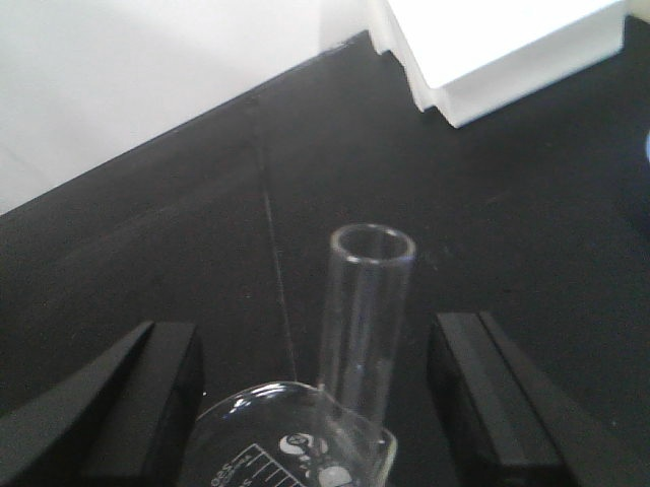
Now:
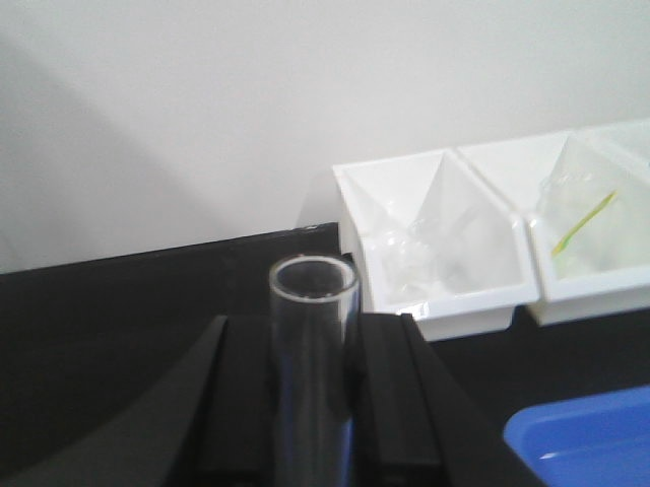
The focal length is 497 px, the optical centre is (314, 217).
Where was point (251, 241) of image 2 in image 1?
[273, 84]
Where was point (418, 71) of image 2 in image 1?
out of view
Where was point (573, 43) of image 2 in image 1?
out of view
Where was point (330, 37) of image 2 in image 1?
out of view
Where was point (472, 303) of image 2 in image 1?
[560, 14]
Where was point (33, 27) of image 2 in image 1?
out of view
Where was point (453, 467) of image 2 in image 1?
on the gripper
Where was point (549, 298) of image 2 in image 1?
out of view
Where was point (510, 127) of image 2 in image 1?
out of view
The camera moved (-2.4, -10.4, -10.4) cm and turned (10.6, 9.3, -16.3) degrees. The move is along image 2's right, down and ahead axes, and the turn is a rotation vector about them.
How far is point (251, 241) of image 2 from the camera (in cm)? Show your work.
In image 1: (273, 84)
Lens distortion: small
Without the rotation = (273, 84) rotated by (-10.6, -9.3, 16.3) degrees = (220, 159)
Parallax in y = 159 - 241 = -82 px
Pixels from centre = 159 - 217 = -58 px
Depth = (focal length × move down - pixels from centre × move ahead) / parallax = (497 × (-10.4) - (-58) × (-10.4)) / (-82) = (-5168.8 - 603.2) / (-82) = -5772 / (-82) = 70.4 cm
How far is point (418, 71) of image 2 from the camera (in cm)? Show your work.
In image 1: out of view, so can't triangulate
Depth by eye ≈ 63.3 cm
